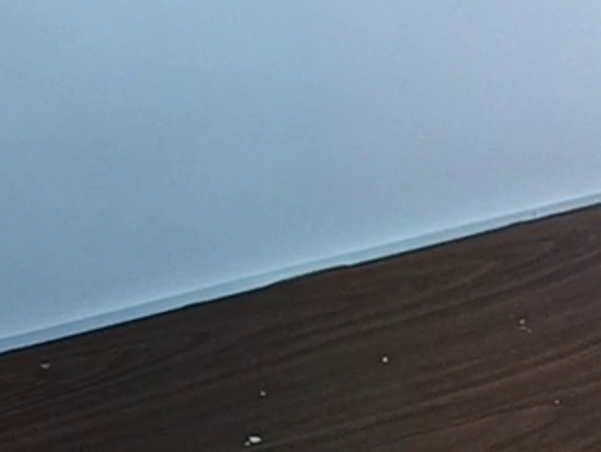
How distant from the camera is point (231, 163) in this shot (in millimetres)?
581

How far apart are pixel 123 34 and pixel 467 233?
426 mm

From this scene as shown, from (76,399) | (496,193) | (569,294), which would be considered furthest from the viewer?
(496,193)

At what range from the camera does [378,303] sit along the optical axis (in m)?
0.607

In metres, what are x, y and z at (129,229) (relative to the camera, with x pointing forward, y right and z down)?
(0.578, -0.159, 0.002)

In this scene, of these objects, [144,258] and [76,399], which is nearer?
[76,399]

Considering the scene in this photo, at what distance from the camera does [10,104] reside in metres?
0.480

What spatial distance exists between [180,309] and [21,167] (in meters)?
0.204

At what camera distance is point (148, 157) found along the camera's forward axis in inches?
21.61

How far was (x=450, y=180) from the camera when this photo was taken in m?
0.682

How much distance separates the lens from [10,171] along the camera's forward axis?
50.8 cm

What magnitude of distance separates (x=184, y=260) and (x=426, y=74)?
0.976 ft

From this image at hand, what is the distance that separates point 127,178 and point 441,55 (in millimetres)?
319

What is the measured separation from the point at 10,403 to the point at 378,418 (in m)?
0.322

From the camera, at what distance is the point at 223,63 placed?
0.530 metres

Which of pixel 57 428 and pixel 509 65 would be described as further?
pixel 509 65

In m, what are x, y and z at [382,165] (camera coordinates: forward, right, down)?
(0.642, 0.083, -0.062)

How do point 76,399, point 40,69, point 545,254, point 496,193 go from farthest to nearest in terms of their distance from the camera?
point 496,193 > point 545,254 > point 76,399 > point 40,69

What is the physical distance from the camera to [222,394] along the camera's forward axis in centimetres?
51.7

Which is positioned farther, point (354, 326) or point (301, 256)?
point (301, 256)

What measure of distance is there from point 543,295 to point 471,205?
151 millimetres

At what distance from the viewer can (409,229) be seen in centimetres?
69.8

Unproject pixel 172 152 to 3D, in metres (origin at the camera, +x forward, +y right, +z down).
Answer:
(0.555, -0.113, -0.066)
